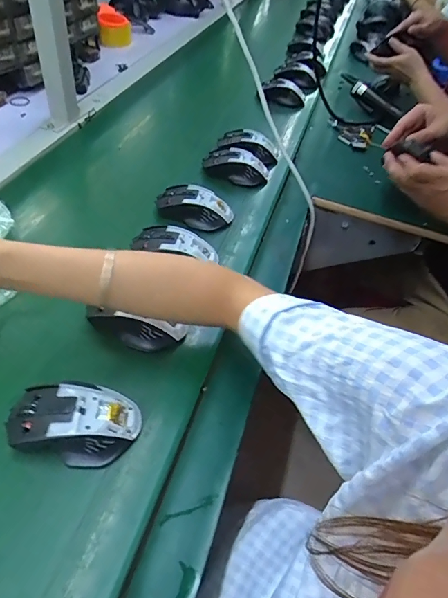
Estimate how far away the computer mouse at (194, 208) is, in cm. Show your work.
Opposite edges: (159, 195), (231, 222)
Physical size across the line of sight ≈ 11.7 cm
Size in the image = √((231 − 159)² + (222 − 195)²) = 77 px
Focal length ≈ 410 px
Depth = focal length × physical size ÷ size in the image = 410 × 11.7 ÷ 77 = 62.3 cm
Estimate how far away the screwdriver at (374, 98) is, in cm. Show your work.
Opposite edges: (340, 75), (397, 120)
Physical size across the line of sight ≈ 15.7 cm
Size in the image = √((397 − 340)² + (120 − 75)²) = 73 px
Depth = focal length × physical size ÷ size in the image = 410 × 15.7 ÷ 73 = 88.2 cm
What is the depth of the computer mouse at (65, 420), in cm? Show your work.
Opposite edges: (5, 425), (142, 425)
Physical size across the line of sight ≈ 12.6 cm
Size in the image = 142 − 5 = 137 px
Depth = focal length × physical size ÷ size in the image = 410 × 12.6 ÷ 137 = 37.7 cm
